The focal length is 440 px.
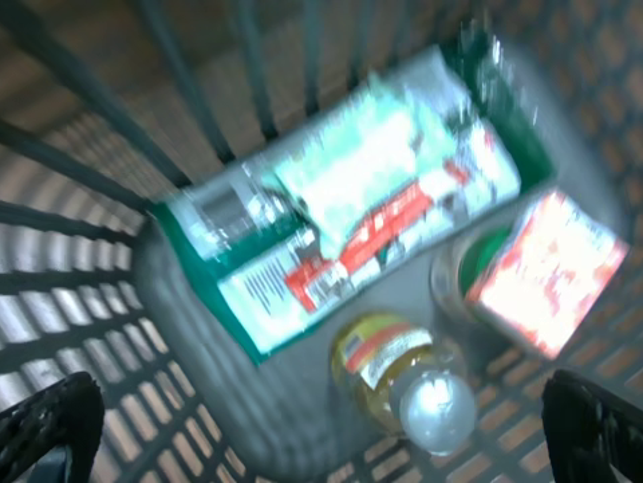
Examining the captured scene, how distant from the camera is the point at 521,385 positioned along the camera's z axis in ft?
0.914

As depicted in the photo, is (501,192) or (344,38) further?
(501,192)

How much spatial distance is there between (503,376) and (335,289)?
13.1 cm

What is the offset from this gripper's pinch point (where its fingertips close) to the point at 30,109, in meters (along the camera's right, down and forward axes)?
(-0.111, -0.084, 0.071)

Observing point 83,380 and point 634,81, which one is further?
point 634,81

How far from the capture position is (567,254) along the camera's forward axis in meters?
0.232

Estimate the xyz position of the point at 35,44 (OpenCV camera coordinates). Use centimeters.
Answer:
(-9.4, -6.5, 14.3)

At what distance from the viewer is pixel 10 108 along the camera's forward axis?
0.524ft

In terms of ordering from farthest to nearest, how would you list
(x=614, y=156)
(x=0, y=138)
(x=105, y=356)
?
(x=614, y=156), (x=105, y=356), (x=0, y=138)

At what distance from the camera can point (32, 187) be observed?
20.0 centimetres

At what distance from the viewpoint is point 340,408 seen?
0.325 meters

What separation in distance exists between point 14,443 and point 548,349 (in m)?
0.233

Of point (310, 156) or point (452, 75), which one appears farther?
point (452, 75)

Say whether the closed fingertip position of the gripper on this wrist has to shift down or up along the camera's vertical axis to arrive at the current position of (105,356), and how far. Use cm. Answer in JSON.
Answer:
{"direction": "down", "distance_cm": 2.8}

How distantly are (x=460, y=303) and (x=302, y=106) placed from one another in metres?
0.172

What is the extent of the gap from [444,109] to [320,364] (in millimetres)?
217

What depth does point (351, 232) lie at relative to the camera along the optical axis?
306 millimetres

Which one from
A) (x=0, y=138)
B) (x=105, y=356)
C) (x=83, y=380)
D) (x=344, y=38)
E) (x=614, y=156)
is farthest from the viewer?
(x=614, y=156)

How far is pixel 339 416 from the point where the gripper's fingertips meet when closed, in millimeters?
249

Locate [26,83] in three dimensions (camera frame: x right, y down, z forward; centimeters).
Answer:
(-10.5, -5.6, 15.4)

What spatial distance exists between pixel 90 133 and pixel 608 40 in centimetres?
31.9

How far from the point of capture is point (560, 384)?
0.296 feet

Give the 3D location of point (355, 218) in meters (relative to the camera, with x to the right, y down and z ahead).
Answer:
(0.024, -0.016, 0.301)

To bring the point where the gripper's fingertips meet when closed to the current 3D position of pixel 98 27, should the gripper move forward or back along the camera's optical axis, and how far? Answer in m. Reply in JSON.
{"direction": "forward", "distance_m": 0.056}

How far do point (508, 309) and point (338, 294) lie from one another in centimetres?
12.6

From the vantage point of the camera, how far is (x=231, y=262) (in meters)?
0.318

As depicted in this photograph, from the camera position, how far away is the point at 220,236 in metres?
0.317
